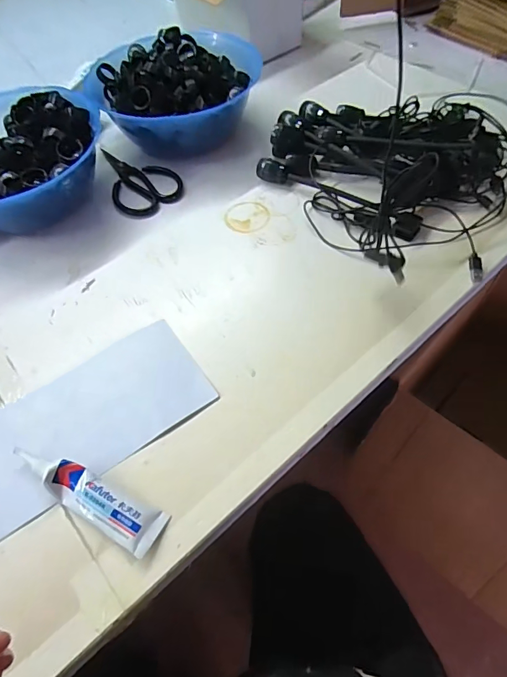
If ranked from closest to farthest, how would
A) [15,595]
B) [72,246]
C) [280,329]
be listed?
[15,595] → [280,329] → [72,246]

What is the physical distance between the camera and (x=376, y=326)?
440 mm

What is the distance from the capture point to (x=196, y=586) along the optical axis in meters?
0.735

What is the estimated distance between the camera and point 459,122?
55.0 centimetres

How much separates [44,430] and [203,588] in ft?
1.683

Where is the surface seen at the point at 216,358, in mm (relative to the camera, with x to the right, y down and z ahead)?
(-37, 20, 432)

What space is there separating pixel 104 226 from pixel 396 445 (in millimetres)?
573

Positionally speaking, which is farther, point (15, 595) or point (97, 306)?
point (97, 306)

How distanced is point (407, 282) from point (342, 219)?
0.119 m

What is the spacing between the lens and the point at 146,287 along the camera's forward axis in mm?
489

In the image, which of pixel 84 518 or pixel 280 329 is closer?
pixel 84 518

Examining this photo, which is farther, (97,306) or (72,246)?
(72,246)

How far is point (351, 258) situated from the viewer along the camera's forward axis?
0.488 meters

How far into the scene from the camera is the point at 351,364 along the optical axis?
0.415 metres

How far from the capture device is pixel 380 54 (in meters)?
0.756

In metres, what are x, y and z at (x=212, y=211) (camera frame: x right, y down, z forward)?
(-0.053, -0.166, 0.555)

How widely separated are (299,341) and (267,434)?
0.103 m

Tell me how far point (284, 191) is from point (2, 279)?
1.214 feet

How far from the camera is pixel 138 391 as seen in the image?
0.413 meters

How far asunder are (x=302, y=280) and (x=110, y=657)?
24.30 inches

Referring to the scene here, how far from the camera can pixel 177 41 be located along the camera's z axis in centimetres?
62.8

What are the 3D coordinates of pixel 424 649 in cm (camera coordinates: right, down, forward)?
(19.2, 34.9, 47.7)

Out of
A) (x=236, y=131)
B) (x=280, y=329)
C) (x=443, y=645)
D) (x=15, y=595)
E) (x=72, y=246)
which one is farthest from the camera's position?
(x=443, y=645)
